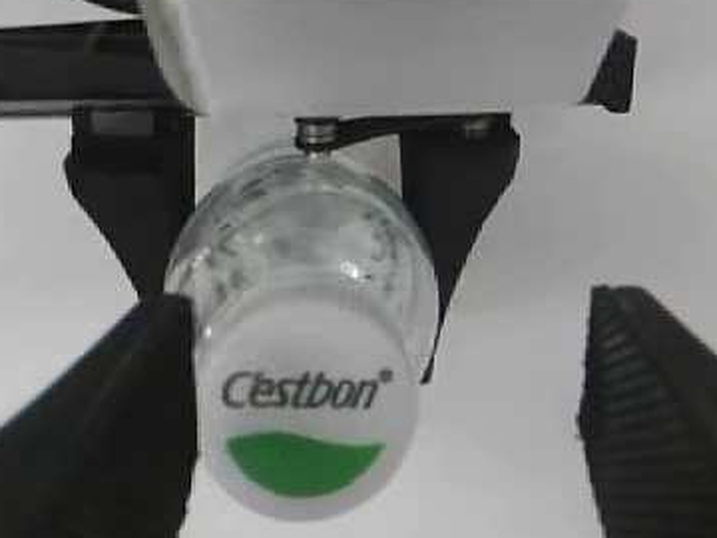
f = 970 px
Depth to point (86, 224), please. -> around 30.5 centimetres
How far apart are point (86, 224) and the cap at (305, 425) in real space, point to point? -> around 18.6 centimetres
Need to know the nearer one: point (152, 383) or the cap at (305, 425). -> point (152, 383)
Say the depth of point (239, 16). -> around 13.3 centimetres
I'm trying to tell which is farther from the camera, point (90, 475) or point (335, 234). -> point (335, 234)
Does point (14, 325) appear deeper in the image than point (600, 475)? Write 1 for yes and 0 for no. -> 1
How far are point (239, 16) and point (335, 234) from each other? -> around 5.9 centimetres
